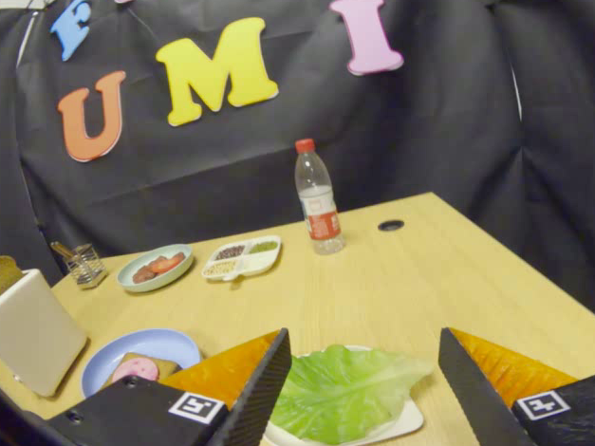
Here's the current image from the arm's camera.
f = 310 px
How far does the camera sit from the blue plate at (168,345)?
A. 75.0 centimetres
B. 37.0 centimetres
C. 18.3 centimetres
B
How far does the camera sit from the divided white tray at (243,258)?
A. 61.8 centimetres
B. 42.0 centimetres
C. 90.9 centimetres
A
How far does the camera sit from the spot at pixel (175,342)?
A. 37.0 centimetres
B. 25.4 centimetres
A
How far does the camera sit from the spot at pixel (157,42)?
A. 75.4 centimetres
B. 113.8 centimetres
A
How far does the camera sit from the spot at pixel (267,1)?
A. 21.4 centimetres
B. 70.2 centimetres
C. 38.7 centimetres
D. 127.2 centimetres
B
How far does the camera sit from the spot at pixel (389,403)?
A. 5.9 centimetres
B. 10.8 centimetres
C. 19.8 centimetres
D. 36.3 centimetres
C
